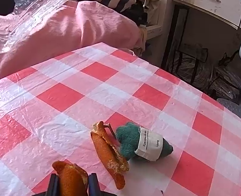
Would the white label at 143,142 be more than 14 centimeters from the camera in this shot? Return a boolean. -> true
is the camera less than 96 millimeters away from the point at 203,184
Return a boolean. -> false
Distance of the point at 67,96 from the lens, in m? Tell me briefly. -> From the viewpoint of this photo, the point at 67,96 is 0.284 meters away.
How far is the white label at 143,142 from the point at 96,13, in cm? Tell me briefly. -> The white label at 143,142 and the point at 96,13 are 51.6 centimeters apart.
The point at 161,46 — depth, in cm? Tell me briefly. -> The camera is separated from the point at 161,46 by 121.1 centimeters.
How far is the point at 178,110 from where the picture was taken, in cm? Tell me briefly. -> The point at 178,110 sits 31.5 centimeters from the camera.
